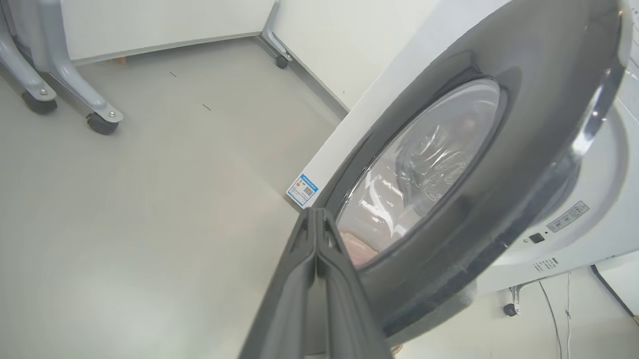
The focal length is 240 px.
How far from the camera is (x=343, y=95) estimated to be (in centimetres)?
107.1

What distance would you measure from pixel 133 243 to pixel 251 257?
0.858 feet

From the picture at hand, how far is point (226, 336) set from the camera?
51.9 cm

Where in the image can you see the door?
(499, 199)

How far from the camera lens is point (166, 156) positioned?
2.055 ft

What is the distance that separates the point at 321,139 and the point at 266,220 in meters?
0.482

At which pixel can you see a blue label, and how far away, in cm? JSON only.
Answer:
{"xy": [301, 189], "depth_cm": 72.5}

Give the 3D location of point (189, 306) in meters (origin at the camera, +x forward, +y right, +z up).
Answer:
(0.503, -0.279, -0.245)

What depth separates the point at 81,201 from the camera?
46.5cm

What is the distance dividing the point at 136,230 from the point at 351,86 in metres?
0.915

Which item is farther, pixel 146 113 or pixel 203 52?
pixel 203 52

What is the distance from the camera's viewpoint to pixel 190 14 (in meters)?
0.745

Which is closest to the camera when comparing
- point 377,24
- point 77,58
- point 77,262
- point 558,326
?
point 77,262

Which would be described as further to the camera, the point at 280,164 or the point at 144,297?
the point at 280,164

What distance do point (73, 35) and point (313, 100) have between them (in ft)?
2.746

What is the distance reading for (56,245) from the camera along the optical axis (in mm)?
412

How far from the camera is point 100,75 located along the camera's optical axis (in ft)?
2.003

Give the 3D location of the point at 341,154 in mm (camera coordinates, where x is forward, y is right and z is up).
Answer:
(588, 48, 87)

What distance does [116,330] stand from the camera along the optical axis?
1.359 ft
